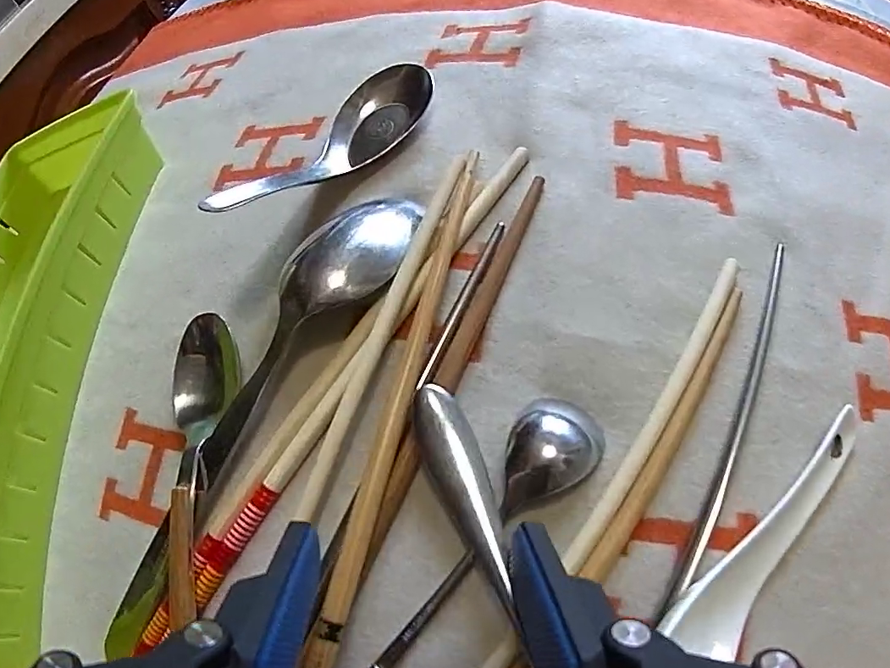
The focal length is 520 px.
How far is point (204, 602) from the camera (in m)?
0.146
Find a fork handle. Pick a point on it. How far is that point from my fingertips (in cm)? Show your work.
Where the fingertips would meet: at (419, 542), depth: about 12.9 cm
Fork handle: at (462, 469), depth: about 14.0 cm
Forward = object depth - fingertip depth = 14.0 - 12.9 = 1.1 cm
Right of the fingertips: about 1.2 cm
Down from the fingertips: about -1.8 cm
Straight-line distance = sqrt(forward^2 + right^2 + down^2) = sqrt(1.1^2 + 1.2^2 + (-1.8)^2) = 2.4 cm
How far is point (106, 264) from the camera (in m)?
0.202
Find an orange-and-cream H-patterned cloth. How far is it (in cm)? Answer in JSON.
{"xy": [666, 154], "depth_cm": 16.8}
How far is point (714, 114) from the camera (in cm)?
17.1
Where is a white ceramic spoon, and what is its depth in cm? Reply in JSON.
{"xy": [776, 520], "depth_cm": 11.6}
